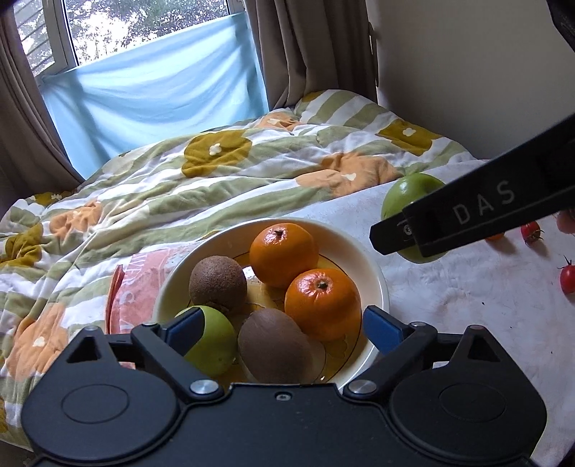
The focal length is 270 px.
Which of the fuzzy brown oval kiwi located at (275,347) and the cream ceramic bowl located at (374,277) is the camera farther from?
the cream ceramic bowl
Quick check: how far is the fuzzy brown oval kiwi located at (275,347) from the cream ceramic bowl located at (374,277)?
approx. 10.4 cm
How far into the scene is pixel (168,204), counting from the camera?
approx. 71.4 cm
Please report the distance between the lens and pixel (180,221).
approx. 70.1 cm
